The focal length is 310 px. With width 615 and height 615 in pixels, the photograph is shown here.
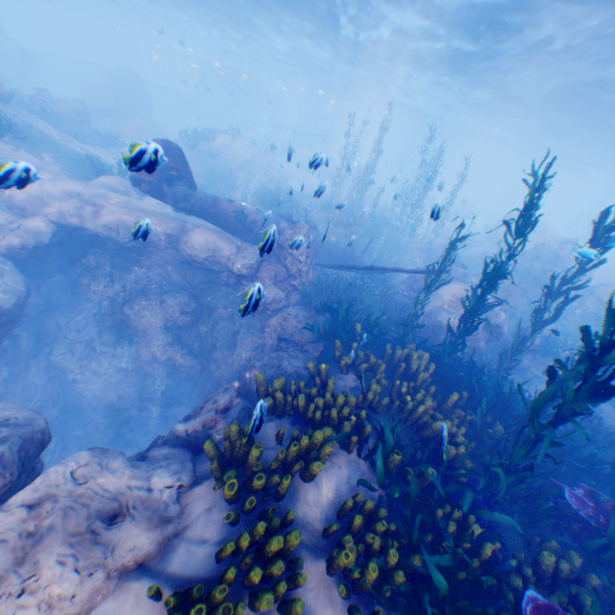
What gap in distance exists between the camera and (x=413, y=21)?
1806 cm

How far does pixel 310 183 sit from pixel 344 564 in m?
40.9

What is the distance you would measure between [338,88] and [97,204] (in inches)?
1714

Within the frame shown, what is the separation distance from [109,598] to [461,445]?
209 inches

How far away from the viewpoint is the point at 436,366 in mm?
7773

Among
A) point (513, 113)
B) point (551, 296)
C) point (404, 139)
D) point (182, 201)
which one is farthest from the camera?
point (404, 139)

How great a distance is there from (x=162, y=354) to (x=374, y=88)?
39534 mm

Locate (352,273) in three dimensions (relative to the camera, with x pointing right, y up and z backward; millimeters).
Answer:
(2272, 1734, -15633)

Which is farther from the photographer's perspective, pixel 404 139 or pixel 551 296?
pixel 404 139

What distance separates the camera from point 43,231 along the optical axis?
10352 mm

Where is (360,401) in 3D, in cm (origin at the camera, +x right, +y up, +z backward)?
(103, -180, -591)

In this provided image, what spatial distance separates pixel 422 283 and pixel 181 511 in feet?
42.4

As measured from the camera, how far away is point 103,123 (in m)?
31.2

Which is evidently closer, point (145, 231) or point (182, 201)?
point (145, 231)

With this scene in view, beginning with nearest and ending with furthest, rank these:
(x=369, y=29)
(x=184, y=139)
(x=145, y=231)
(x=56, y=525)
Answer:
(x=56, y=525) → (x=145, y=231) → (x=369, y=29) → (x=184, y=139)

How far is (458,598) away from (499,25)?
2277 cm

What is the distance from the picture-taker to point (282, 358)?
7469mm

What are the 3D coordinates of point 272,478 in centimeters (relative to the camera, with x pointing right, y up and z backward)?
(-48, -235, -424)

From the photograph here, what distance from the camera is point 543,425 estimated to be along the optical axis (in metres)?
4.60

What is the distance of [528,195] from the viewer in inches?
242

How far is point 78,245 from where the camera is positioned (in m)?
12.1

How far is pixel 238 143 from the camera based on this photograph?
1031 inches

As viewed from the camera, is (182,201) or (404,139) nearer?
(182,201)
